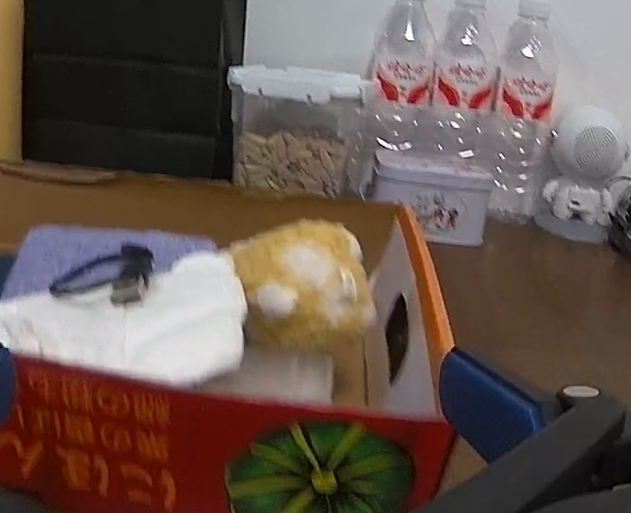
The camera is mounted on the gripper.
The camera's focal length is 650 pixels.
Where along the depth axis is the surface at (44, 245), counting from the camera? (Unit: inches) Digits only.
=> 11.7
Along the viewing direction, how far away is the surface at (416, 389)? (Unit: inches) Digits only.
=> 9.3
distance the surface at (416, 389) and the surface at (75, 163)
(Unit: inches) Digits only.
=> 18.0
